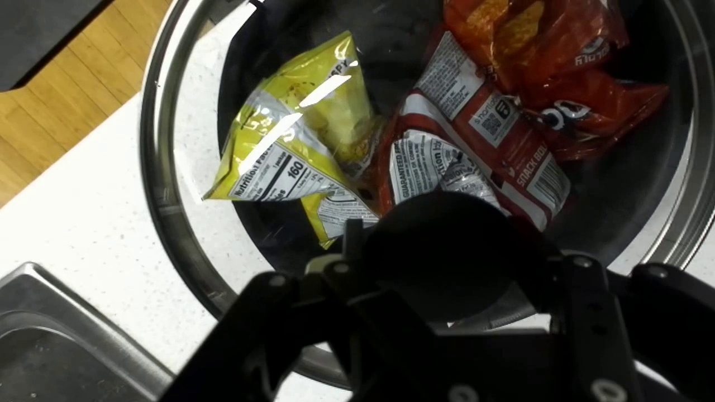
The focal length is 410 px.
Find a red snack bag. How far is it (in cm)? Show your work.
Pixel: (587, 105)
Edge pixels: (578, 72), (621, 137)
Size in pixels = sqrt((621 - 578)**2 + (137 - 72)**2) = 78 px
Physical size ~ 4.7 cm
Distance from the camera = focal length * physical size / size in pixels = 410 * 4.7 / 78 = 24.7 cm
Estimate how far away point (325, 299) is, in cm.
11.4
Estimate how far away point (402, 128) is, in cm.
22.8
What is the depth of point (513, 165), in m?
0.245
